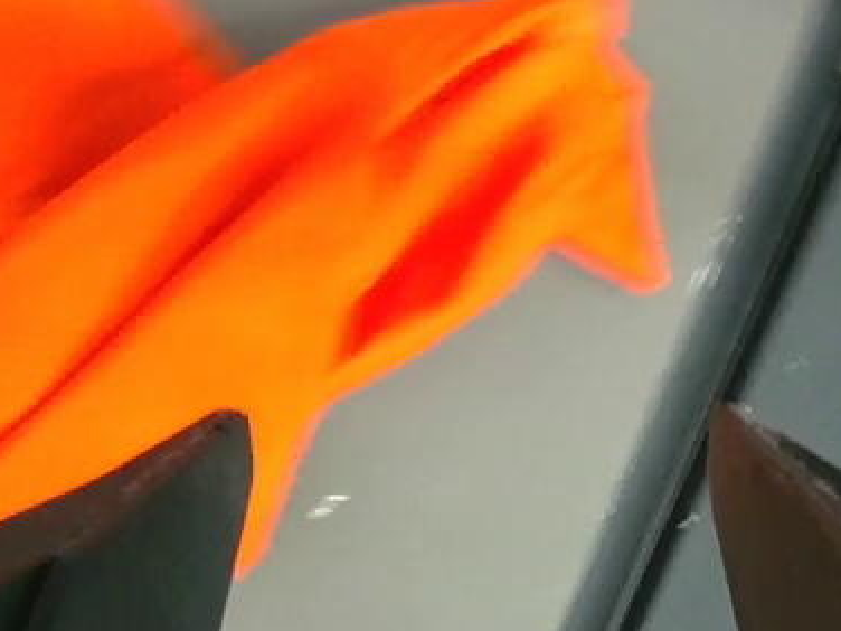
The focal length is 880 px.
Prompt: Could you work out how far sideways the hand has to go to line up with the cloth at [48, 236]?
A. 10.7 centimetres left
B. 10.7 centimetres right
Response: A

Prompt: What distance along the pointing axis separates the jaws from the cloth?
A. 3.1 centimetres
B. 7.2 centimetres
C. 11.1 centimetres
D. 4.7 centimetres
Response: B

